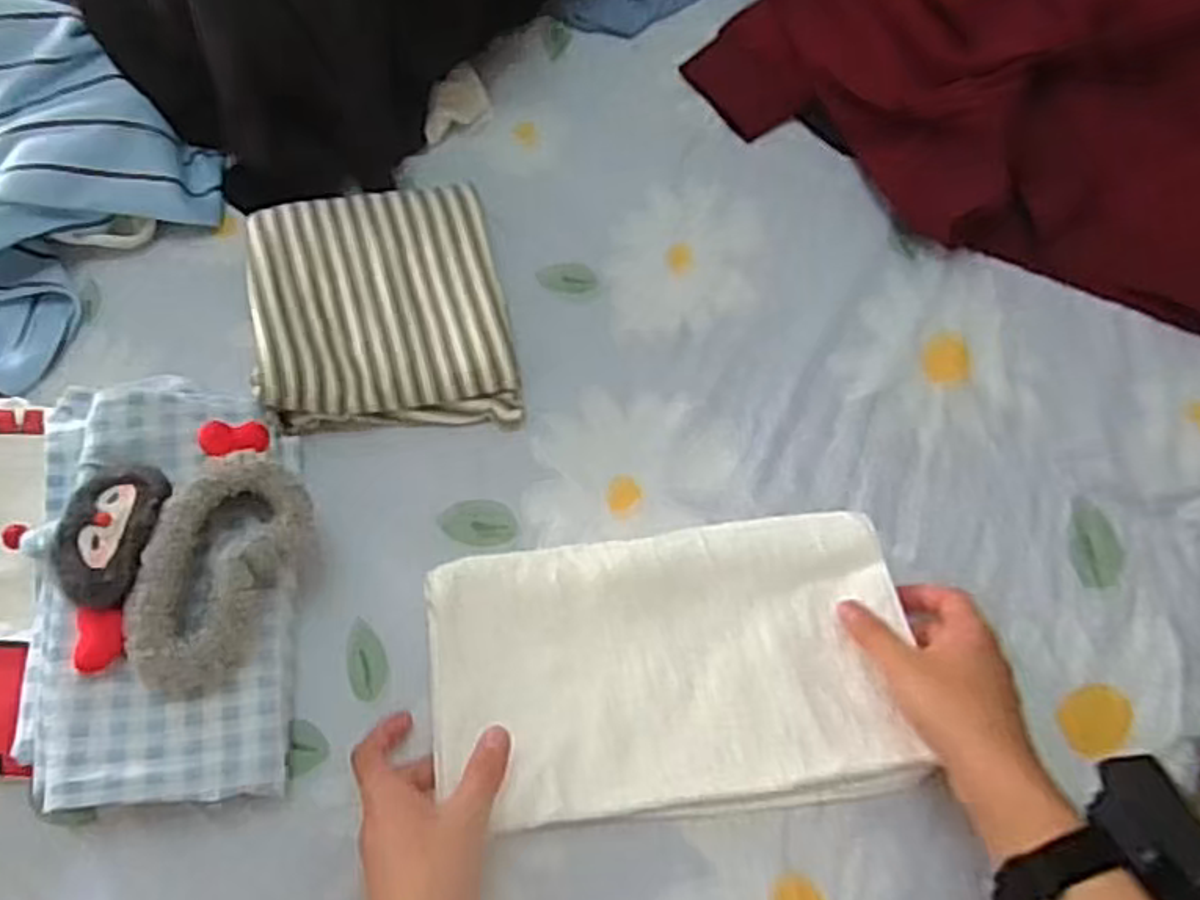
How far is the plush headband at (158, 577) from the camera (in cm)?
62.4
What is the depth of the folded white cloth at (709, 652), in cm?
63.0
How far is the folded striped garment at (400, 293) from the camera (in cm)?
77.1
